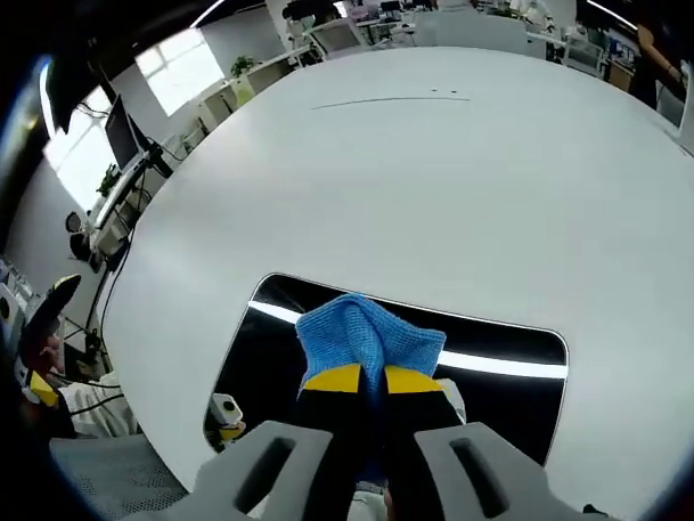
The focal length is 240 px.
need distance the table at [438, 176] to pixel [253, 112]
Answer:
616 mm
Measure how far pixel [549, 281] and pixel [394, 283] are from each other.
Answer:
113 mm
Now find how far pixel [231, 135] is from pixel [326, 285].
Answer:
537 mm
